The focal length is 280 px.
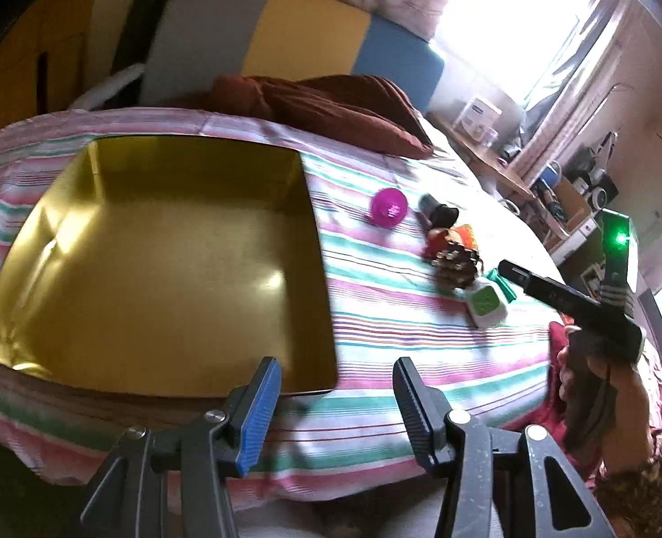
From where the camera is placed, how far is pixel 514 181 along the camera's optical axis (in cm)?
107.4

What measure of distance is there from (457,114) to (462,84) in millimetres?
187

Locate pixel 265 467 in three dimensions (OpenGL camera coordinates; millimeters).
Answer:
(-47, -135, -151)

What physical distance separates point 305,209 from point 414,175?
0.378m

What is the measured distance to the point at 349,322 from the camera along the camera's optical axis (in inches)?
9.68

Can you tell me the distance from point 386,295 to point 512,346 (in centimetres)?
22.3

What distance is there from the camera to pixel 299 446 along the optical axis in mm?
166

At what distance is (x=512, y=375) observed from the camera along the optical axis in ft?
0.957

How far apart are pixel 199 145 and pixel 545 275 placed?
0.784 metres

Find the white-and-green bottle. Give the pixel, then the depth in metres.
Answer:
(486, 303), 0.307 metres

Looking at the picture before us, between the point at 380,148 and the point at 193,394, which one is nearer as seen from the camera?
the point at 193,394

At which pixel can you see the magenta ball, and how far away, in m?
(388, 207), 0.361 m

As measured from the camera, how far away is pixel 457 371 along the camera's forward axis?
0.856ft

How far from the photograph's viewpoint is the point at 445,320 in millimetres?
305

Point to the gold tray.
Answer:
(95, 371)

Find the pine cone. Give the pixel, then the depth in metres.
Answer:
(455, 267), 0.319 metres

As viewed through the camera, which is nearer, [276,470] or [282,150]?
[276,470]

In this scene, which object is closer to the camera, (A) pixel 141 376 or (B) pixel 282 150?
(A) pixel 141 376

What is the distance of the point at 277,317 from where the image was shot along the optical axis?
0.753ft

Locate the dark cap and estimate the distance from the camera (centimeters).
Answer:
(439,211), 40.6 centimeters

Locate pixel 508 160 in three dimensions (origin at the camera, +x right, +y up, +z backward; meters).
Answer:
(1.097, 0.700, -1.374)

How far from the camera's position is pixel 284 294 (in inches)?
9.68

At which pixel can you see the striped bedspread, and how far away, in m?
(387, 335), 0.255 m
